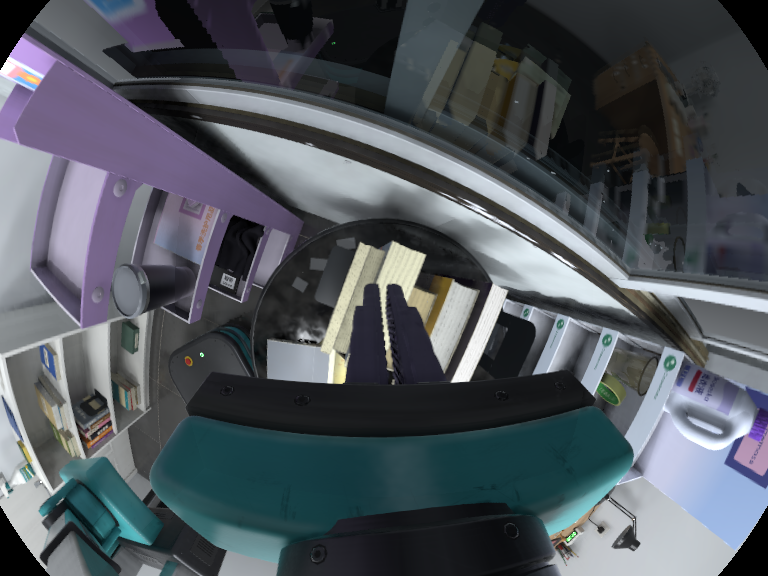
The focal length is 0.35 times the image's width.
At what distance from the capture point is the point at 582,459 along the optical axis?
0.140 ft

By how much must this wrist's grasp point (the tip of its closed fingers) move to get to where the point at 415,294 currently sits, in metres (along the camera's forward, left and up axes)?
(0.198, -0.050, -0.002)

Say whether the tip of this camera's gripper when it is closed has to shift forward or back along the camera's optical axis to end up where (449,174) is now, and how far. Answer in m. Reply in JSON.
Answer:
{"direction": "forward", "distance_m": 0.103}

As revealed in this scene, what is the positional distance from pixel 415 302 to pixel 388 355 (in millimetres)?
94

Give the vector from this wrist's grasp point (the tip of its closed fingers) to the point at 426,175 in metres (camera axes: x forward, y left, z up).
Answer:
(0.114, -0.057, 0.154)

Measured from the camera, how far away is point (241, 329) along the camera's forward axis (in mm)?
1147

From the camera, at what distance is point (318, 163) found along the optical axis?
1.371 feet

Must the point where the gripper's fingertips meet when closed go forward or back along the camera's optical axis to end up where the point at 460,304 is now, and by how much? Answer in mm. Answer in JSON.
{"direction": "forward", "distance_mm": 169}

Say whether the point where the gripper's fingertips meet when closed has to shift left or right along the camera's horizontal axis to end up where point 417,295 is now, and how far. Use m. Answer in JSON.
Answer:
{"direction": "right", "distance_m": 0.053}

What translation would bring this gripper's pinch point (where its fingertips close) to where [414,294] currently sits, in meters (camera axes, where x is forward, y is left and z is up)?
(0.198, -0.048, -0.002)

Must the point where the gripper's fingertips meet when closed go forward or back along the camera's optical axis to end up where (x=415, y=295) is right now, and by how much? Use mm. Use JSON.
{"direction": "forward", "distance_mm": 198}

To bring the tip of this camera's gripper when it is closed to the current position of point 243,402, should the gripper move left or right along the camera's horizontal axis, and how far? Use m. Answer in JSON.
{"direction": "left", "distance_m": 0.038}

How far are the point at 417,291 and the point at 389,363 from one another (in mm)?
123

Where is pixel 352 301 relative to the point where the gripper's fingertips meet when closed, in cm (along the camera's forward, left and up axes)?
(16.6, 4.3, -1.1)

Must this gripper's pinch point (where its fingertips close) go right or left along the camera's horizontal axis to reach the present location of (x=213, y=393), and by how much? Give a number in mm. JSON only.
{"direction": "left", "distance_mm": 49}

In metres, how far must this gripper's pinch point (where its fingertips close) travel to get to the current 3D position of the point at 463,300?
0.206

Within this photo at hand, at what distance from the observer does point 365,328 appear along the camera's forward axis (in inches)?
5.22

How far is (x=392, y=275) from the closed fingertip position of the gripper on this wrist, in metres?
0.139

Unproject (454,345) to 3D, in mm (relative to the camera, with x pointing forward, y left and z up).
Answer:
(383, -106, -86)
